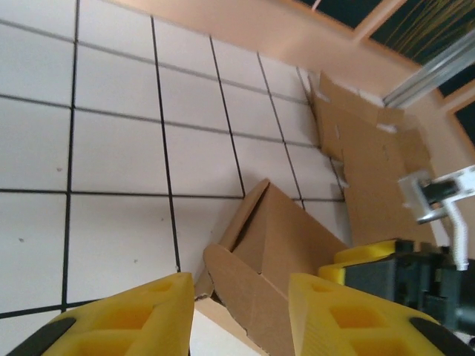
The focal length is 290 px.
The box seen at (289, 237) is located 7.7 in from the end effector's fingertips.
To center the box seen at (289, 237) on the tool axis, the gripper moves 1.9 in right and 4.1 in down.
